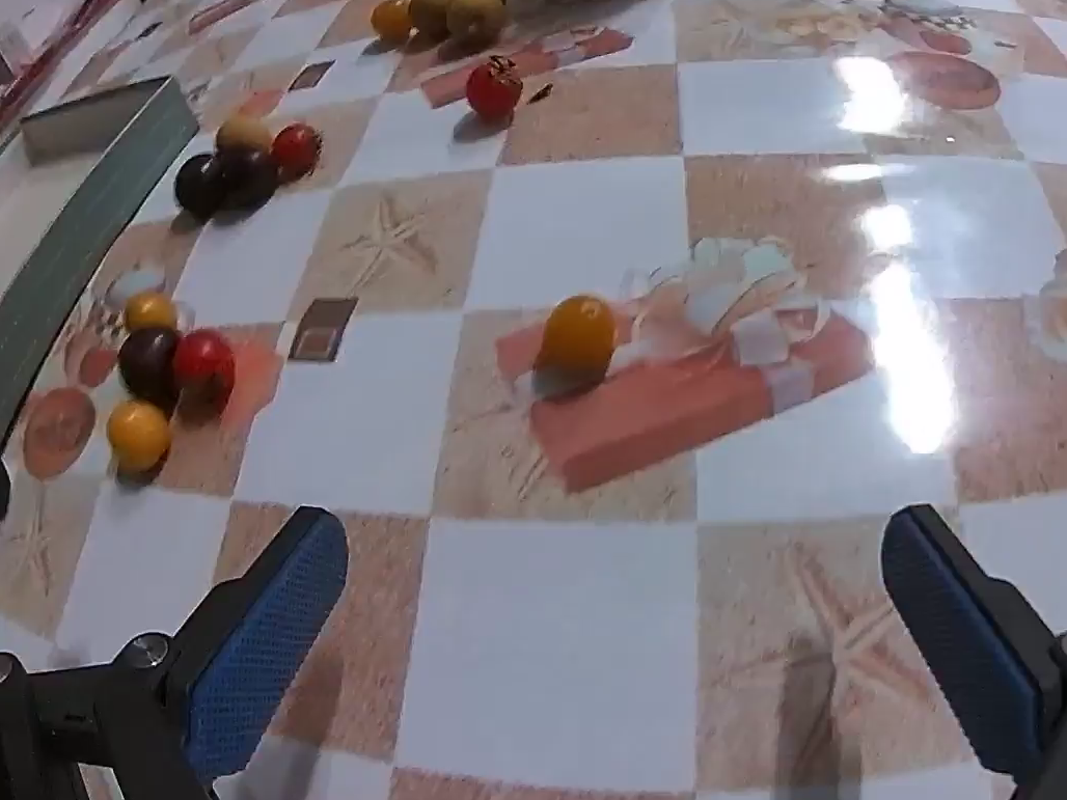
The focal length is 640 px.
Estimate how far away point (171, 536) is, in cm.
15.3
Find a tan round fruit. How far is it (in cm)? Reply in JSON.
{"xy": [244, 131], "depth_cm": 23.3}
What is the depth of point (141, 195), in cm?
24.9
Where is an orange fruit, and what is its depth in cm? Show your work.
Pixel: (578, 337)
Edges: (569, 376), (590, 296)
Span in the image = sqrt((590 - 569)**2 + (376 - 296)**2) = 83 px
Actual span ~ 2.2 cm
Distance = focal length * actual span / span in the image = 640 * 2.2 / 83 = 17.0 cm
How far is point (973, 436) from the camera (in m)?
0.15
